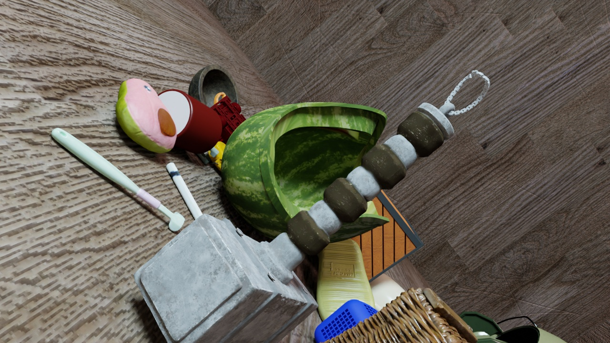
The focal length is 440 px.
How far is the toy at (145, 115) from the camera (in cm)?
54.5
